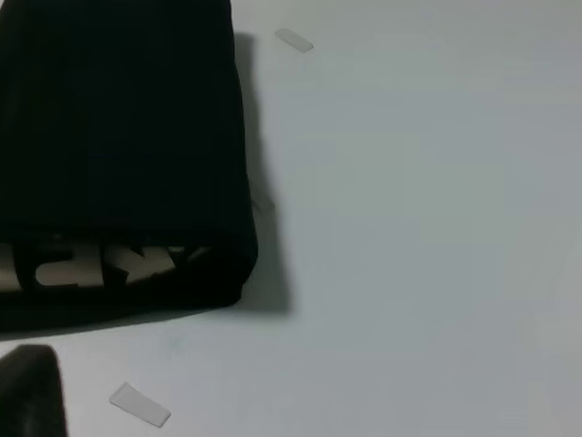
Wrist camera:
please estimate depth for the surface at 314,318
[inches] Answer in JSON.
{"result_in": 16.8}
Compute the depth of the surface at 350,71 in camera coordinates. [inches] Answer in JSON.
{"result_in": 21.9}
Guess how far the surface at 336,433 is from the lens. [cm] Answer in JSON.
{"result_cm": 38.4}
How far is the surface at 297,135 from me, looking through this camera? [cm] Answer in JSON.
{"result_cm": 51.4}
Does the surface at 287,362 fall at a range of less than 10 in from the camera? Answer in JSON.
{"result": false}
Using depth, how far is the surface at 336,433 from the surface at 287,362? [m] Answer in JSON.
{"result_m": 0.045}
